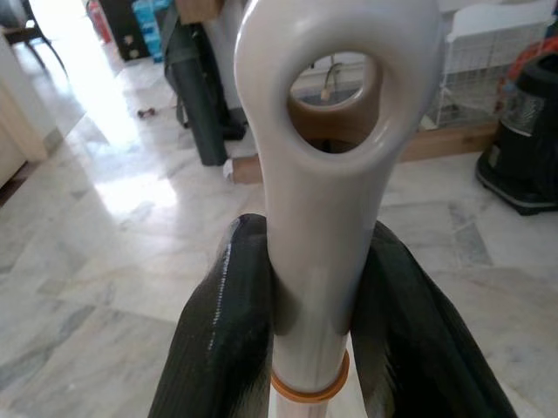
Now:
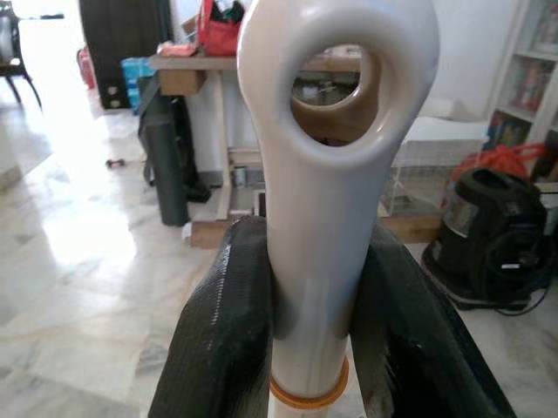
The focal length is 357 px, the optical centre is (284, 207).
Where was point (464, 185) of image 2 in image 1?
[527, 77]
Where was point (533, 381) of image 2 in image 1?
out of view
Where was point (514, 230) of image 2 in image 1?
out of view
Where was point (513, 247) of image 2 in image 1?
out of view
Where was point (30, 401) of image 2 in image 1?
[116, 331]
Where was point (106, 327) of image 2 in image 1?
[168, 265]
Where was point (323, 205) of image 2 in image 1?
moved
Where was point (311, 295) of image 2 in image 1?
moved
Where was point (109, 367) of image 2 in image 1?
[178, 298]
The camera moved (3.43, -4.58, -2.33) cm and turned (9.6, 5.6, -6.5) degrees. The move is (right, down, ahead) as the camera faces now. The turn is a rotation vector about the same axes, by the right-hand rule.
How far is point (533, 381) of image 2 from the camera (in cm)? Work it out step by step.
Same point in image 1: out of view, so can't triangulate
Depth by eye ≈ 93.1 cm
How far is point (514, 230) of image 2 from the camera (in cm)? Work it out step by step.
Same point in image 1: out of view, so can't triangulate
Depth by eye ≈ 99.9 cm
